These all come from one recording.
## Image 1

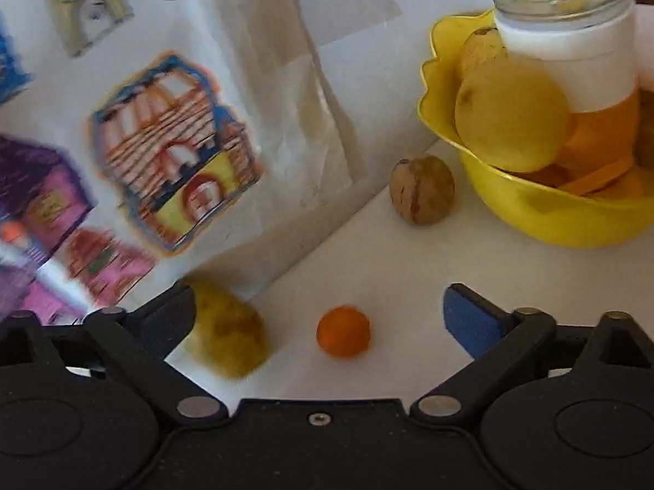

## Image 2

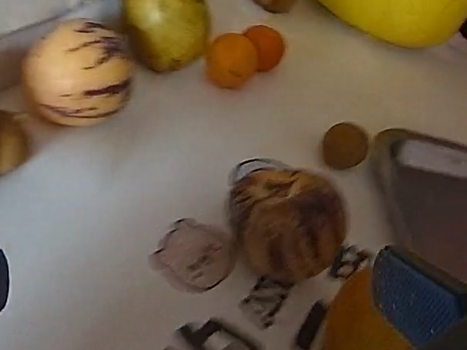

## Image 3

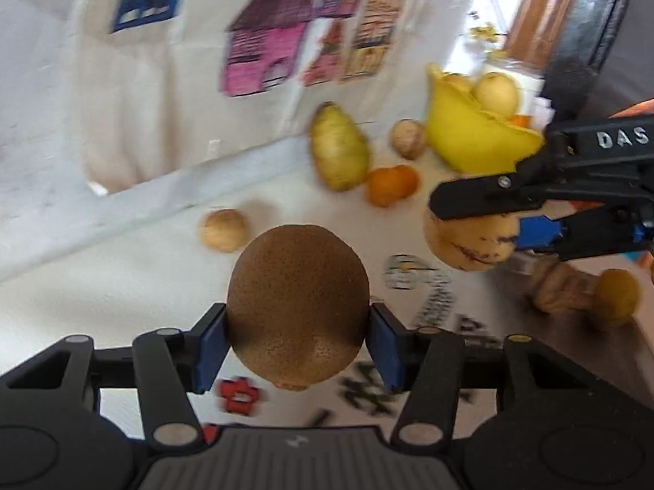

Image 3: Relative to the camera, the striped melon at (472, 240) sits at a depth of 18 centimetres.
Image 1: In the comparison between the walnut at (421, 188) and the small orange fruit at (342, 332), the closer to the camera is the small orange fruit.
